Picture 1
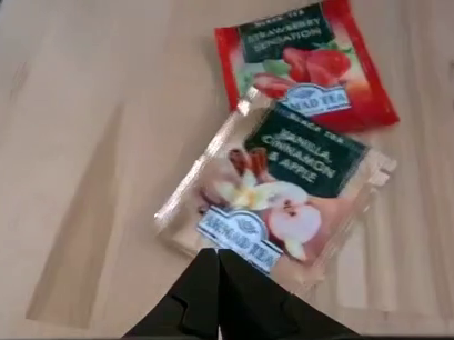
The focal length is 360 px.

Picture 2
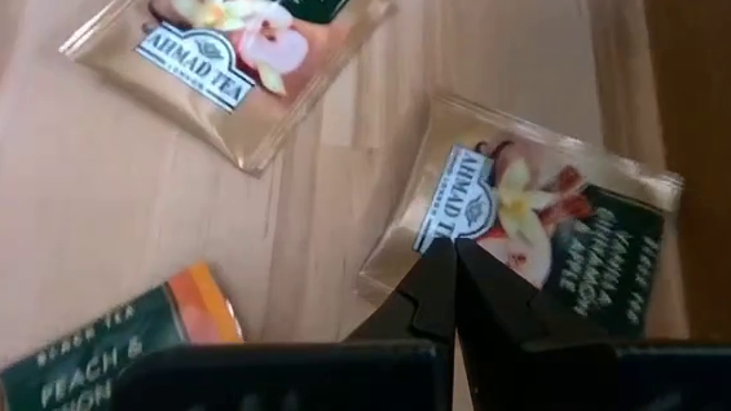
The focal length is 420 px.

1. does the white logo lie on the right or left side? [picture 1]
Right
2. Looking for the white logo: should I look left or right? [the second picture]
Left
